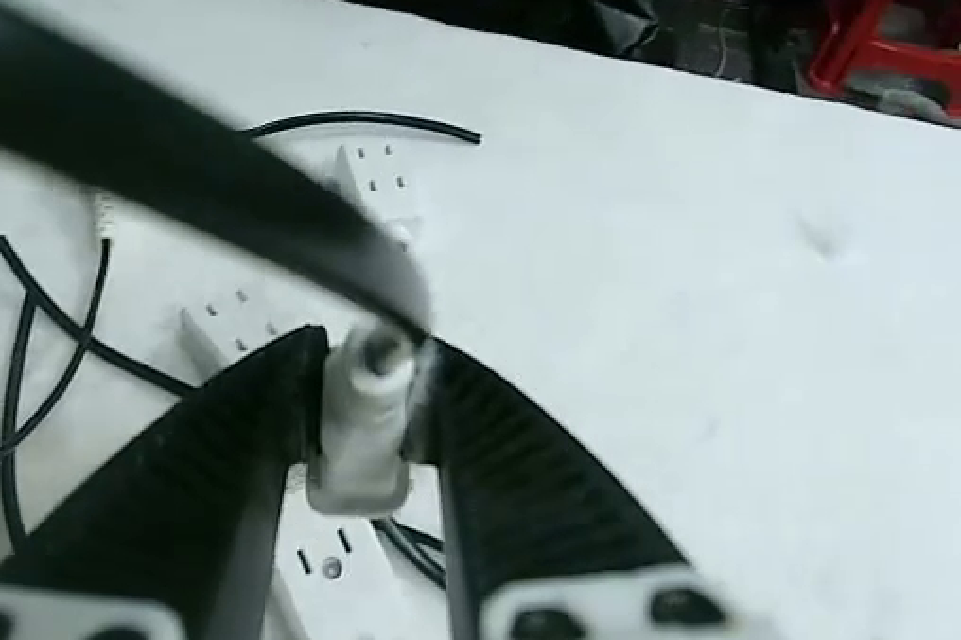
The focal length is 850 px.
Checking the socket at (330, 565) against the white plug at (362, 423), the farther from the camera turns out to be the socket.
